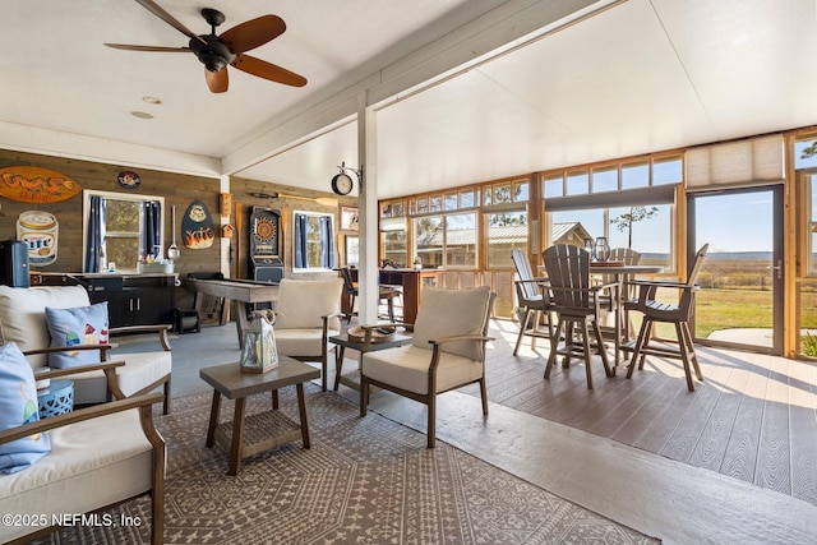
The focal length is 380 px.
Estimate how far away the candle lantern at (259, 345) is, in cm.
216.4
